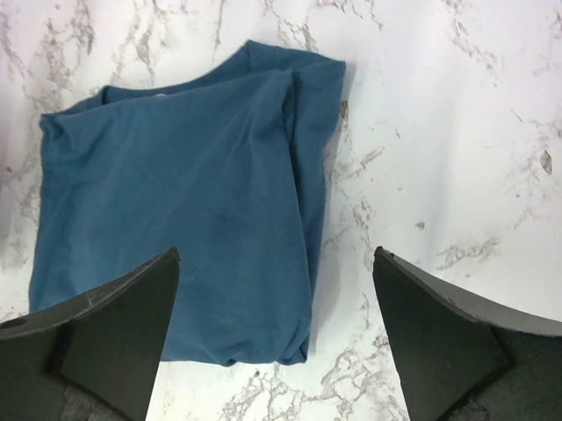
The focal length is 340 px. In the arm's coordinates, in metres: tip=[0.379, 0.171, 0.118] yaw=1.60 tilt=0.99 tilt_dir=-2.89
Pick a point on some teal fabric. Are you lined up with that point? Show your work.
Teal fabric: at (205, 167)
Going straight down, the gripper lands at: (317, 253)
Gap right in the image ≈ -0.074 m
Gap up in the image ≈ 0.061 m
Image right, in the arm's axes = (cos(yaw), sin(yaw)) = (cos(1.60), sin(1.60)) = (-0.029, 1.000)
Image up, in the arm's axes = (-sin(yaw), cos(yaw)) = (-1.000, -0.029)
Move = gap right × image right + gap up × image up = -0.074 × (-0.029, 1.000) + 0.061 × (-1.000, -0.029) = (-0.059, -0.076) m
New position = tip + move = (0.379, 0.171) + (-0.059, -0.076) = (0.320, 0.095) m
Length of the move = √((-0.059)² + (-0.076)²) = 0.096 m
Lined up (within 0.02 m)? 0.096 ≥ 0.02, so no
